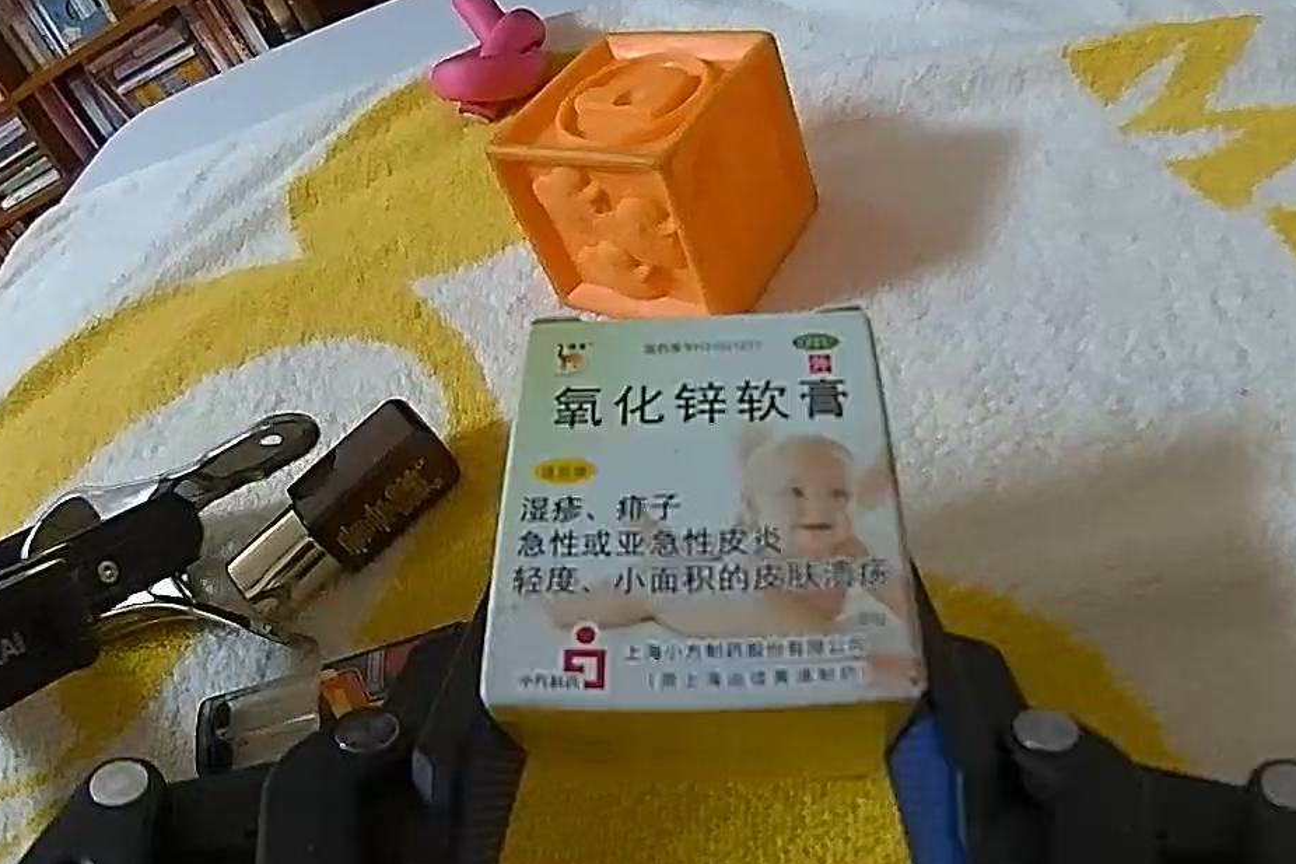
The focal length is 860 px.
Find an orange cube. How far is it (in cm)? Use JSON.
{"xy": [652, 177], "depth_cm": 17.4}
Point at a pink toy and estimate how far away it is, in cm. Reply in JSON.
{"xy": [505, 70], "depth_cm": 30.7}
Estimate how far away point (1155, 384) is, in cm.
15.8
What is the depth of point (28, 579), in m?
0.112
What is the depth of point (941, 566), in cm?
14.7
